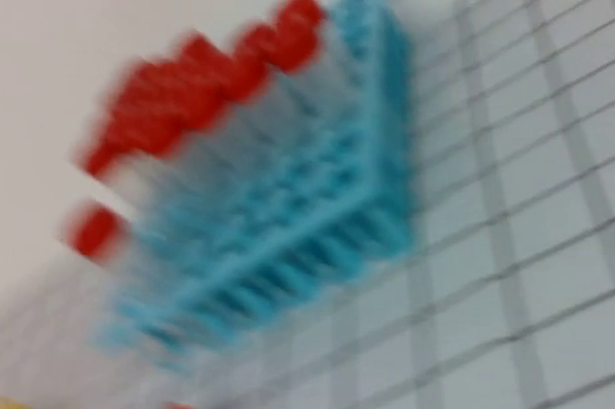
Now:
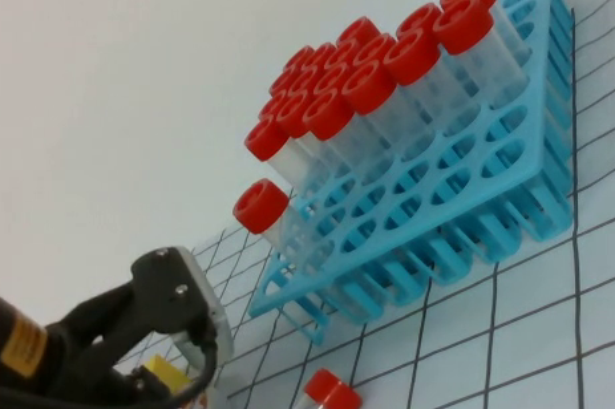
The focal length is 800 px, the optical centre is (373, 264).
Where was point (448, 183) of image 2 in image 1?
[290, 206]
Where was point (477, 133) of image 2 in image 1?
[315, 155]
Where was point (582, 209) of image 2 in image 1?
[420, 229]
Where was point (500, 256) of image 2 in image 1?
[346, 278]
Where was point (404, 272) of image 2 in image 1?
[253, 296]
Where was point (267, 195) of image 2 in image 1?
[101, 220]
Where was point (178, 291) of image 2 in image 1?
moved
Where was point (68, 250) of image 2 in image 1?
out of view
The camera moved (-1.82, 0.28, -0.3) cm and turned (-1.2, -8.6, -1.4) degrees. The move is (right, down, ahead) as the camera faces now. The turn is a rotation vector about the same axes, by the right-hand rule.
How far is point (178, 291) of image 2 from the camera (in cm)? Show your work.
In image 1: it moved, so can't triangulate
Estimated depth ≈ 37.2 cm
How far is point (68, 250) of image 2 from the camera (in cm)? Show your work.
In image 1: out of view, so can't triangulate
Estimated depth ≈ 83.5 cm
